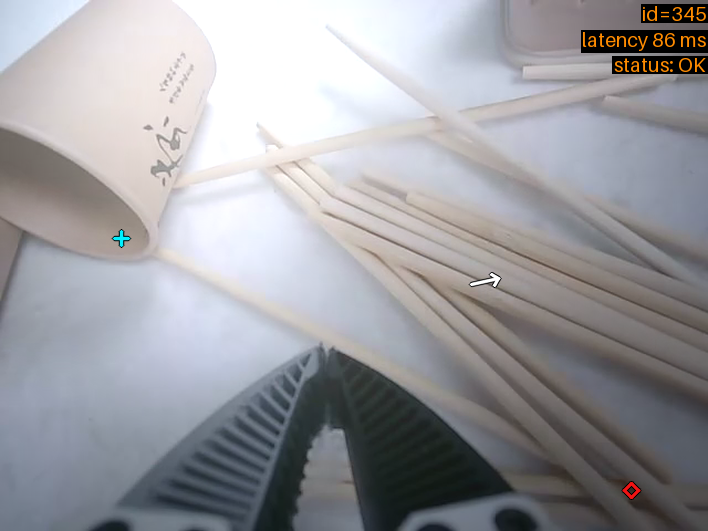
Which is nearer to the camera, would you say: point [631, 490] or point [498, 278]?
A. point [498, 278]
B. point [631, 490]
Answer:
B.
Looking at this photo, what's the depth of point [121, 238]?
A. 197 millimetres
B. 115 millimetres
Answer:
A.
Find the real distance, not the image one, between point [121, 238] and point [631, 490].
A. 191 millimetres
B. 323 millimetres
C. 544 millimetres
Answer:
A.
